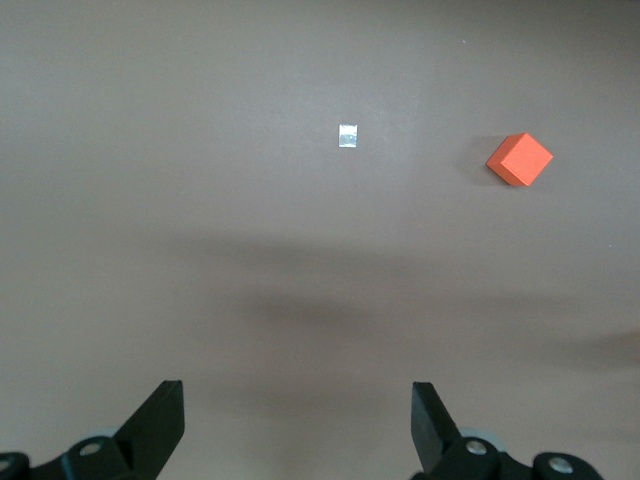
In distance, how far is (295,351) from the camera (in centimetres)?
58.7

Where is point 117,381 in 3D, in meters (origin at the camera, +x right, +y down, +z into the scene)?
(-0.319, 0.213, 0.597)

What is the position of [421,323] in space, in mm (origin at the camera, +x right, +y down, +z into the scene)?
(147, 118, 579)

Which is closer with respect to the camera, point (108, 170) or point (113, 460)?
point (113, 460)

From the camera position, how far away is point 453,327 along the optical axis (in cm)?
58.0

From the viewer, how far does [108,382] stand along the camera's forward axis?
1.958 ft

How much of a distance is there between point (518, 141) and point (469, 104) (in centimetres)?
8.5

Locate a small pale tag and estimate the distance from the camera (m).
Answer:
(348, 135), 0.531 m

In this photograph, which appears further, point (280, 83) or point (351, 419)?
point (351, 419)

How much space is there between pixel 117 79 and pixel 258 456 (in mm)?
598

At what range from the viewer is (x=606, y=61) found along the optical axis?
514 millimetres

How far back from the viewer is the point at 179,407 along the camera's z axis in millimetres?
149

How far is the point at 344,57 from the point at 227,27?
159 mm

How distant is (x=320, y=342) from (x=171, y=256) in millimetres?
253

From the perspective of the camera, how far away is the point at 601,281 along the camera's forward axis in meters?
0.567

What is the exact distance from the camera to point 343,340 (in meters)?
0.584

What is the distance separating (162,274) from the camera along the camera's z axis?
566 mm
